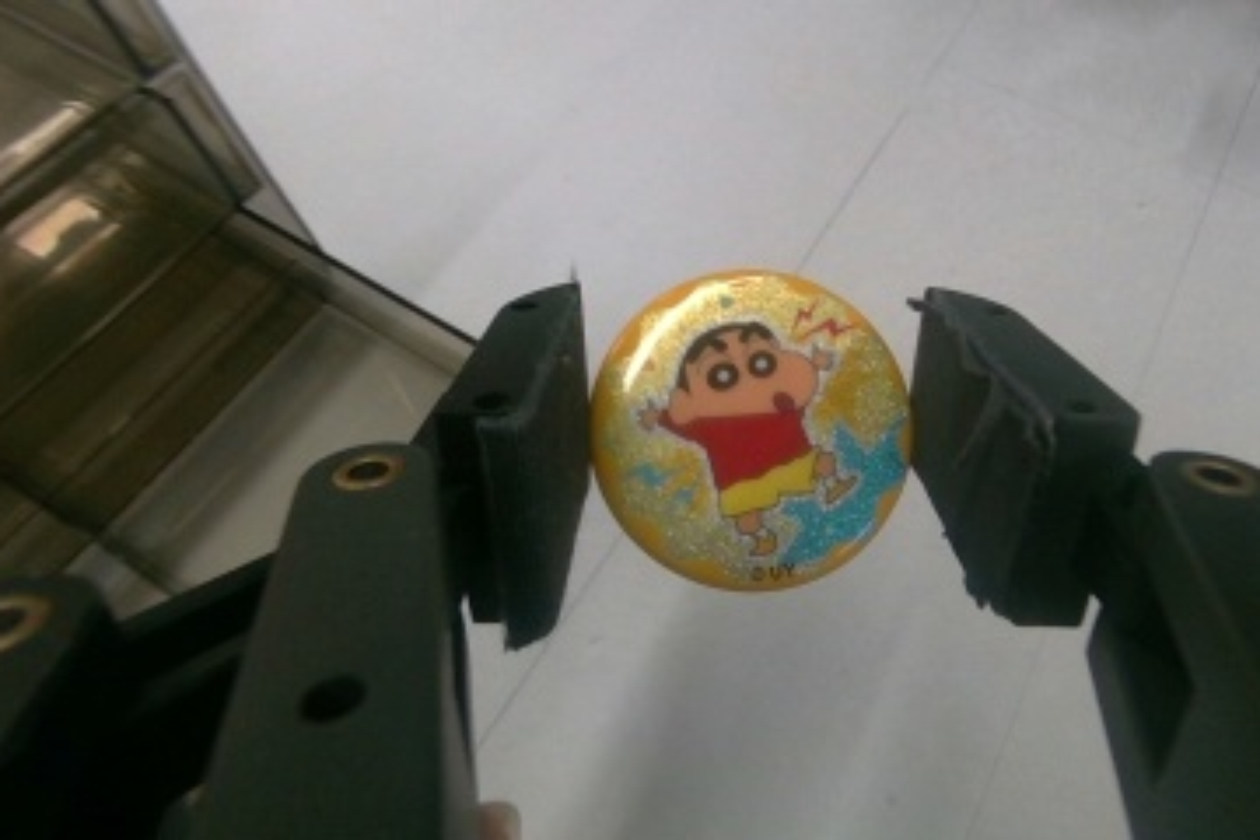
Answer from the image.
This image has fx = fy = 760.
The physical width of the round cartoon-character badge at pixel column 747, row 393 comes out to 41 mm.
